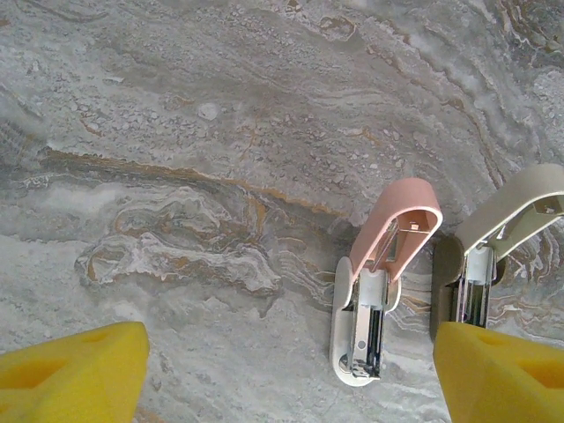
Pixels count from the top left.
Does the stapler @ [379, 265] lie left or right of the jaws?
right
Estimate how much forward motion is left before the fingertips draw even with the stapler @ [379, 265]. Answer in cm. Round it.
7 centimetres
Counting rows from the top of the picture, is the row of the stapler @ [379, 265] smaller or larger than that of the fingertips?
smaller
